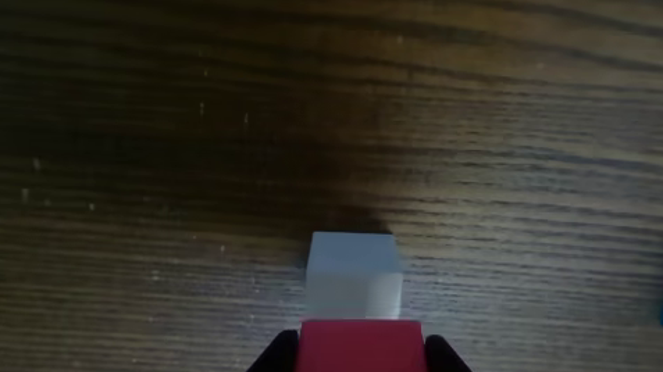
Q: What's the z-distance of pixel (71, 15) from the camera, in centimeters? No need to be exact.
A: 13 centimeters
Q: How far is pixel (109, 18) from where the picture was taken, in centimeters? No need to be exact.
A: 13 centimeters
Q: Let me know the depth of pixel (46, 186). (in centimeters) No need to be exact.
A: 14 centimeters
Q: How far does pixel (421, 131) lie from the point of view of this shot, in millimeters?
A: 134 millimeters
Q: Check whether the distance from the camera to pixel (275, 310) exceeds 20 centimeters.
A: No
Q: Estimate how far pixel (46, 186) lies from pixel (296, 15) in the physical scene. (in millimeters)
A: 93 millimeters
